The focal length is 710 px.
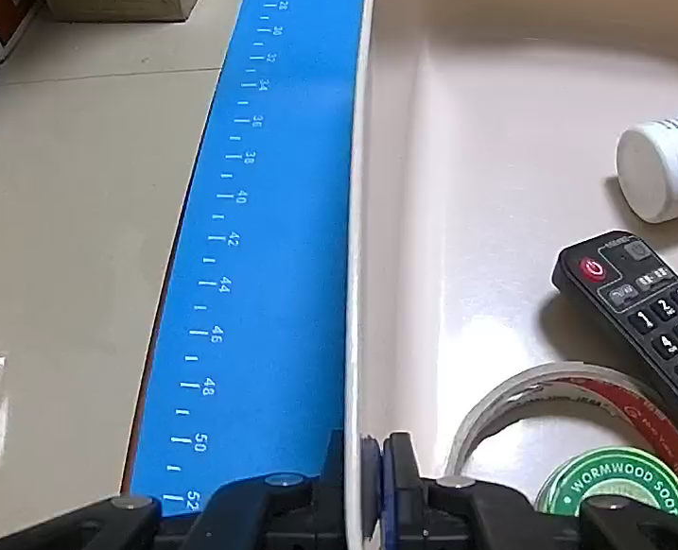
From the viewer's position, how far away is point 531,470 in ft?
0.70

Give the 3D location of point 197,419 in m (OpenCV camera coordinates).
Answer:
(-0.048, 0.048, 0.231)

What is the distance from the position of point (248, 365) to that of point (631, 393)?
0.13 metres

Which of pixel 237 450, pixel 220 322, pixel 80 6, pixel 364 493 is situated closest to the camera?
pixel 364 493

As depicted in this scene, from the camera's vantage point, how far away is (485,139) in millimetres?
284

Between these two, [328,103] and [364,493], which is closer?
[364,493]

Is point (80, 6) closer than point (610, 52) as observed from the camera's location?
No

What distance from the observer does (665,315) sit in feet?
0.70

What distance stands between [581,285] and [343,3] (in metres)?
0.20

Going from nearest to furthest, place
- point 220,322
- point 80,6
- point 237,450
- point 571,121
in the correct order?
point 237,450
point 220,322
point 571,121
point 80,6

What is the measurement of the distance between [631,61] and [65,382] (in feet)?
2.14

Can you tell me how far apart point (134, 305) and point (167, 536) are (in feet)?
2.37

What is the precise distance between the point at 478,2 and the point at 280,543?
27.1cm

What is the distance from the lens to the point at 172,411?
233 mm

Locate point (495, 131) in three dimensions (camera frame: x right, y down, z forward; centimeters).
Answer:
(6.5, -6.0, 28.6)

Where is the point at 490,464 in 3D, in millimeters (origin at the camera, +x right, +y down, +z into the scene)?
(47, 60, 214)

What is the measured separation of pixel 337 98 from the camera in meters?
0.30

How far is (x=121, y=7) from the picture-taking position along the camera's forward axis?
1014mm

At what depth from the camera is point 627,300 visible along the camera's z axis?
0.710 feet

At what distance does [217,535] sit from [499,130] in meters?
0.24

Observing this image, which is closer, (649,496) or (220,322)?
(649,496)

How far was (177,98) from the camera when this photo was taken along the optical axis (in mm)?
939

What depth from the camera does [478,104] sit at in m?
0.29
